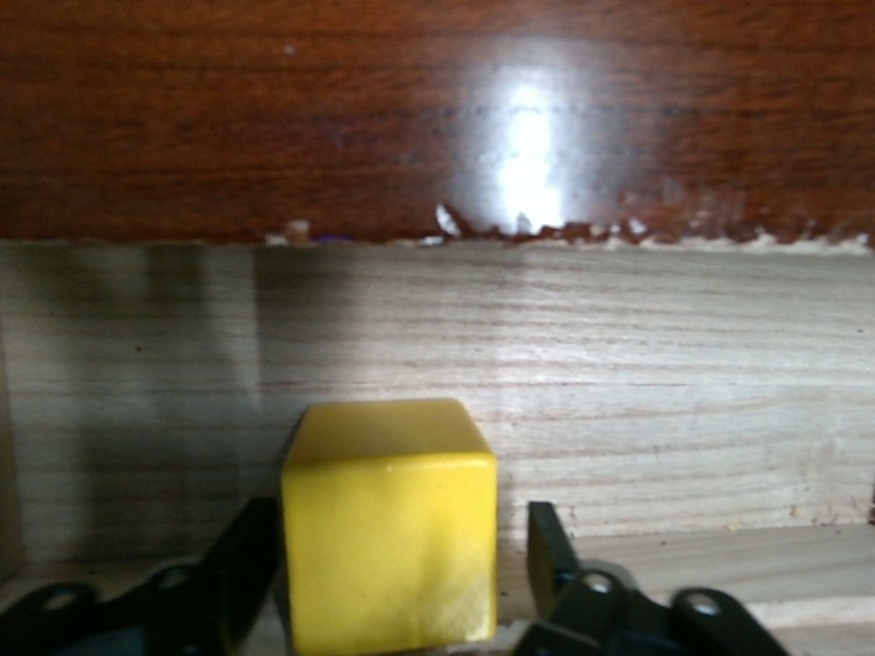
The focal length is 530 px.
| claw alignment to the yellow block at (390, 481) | 0.1 cm to the left; 3.0 cm up. |
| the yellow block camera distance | 12.1 cm. |
